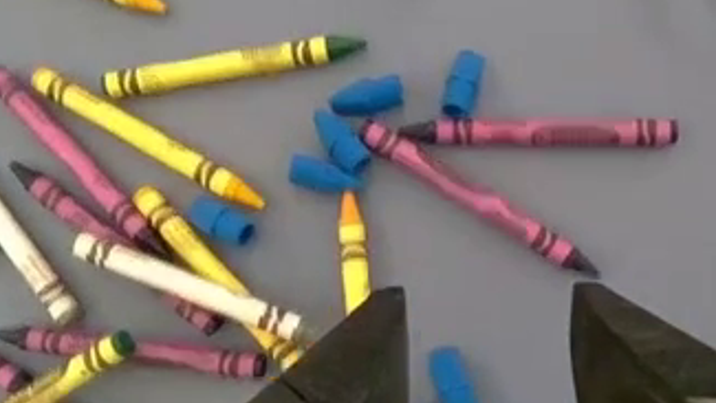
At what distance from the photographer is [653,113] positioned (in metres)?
0.235

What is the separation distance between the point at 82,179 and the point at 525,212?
0.149 metres

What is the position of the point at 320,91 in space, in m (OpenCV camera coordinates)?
(-0.012, -0.038, 0.250)

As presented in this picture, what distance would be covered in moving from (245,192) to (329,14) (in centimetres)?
6.9

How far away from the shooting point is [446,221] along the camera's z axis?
23.9 cm

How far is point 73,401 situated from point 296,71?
0.440 ft

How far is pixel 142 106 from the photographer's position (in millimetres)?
257

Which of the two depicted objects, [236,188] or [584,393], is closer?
[584,393]

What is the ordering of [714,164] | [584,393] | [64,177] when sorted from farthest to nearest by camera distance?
1. [64,177]
2. [714,164]
3. [584,393]

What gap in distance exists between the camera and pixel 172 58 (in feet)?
0.846

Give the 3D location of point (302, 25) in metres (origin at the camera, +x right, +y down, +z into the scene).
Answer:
(-0.019, -0.062, 0.254)

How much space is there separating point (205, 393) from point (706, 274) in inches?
6.67

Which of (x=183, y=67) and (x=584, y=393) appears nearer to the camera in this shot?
(x=584, y=393)

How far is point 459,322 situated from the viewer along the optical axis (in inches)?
9.21

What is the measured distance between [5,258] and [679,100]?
0.236m

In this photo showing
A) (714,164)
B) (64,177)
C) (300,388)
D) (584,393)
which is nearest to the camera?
(300,388)

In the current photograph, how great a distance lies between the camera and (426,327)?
235 mm

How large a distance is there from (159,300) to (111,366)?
2.7cm

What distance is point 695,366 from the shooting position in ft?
0.244

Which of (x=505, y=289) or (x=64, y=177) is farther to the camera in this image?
(x=64, y=177)

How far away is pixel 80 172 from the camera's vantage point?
249 mm

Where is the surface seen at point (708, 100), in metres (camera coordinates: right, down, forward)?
(0.119, -0.034, 0.233)

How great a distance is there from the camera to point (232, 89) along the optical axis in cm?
25.4
